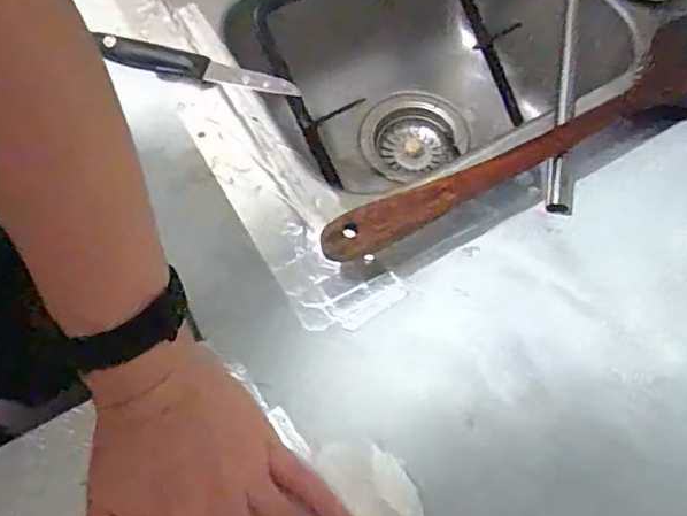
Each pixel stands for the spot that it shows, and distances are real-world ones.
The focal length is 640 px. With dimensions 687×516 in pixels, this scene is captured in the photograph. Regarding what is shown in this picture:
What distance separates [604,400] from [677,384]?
48mm

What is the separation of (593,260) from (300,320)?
0.666 feet

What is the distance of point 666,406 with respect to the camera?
387 mm

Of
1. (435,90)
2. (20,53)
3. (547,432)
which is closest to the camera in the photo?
(20,53)

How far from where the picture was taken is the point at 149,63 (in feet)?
1.659

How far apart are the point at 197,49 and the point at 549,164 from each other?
28.8 centimetres

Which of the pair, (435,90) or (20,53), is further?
(435,90)

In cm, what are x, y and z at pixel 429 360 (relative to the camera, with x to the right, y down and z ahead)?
(5.4, 6.4, 40.2)

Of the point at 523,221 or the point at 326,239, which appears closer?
the point at 326,239

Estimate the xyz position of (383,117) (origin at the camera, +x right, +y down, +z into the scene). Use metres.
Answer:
(0.041, -0.144, 0.651)

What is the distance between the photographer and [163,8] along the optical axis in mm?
539

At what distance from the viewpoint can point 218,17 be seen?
0.579 meters

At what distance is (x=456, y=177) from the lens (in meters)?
0.420

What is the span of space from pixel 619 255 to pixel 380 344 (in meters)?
0.177

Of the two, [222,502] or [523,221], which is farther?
[523,221]

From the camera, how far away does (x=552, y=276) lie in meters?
0.426

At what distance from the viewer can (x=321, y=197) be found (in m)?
0.440

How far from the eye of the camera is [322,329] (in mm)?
414

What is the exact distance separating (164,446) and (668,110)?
0.415 metres

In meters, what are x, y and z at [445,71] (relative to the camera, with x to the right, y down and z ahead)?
(0.106, -0.194, 0.657)

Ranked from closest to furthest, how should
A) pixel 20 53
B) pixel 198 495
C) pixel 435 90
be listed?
pixel 20 53 < pixel 198 495 < pixel 435 90

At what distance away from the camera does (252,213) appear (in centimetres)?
45.0

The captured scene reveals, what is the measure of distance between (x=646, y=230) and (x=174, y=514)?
349 mm
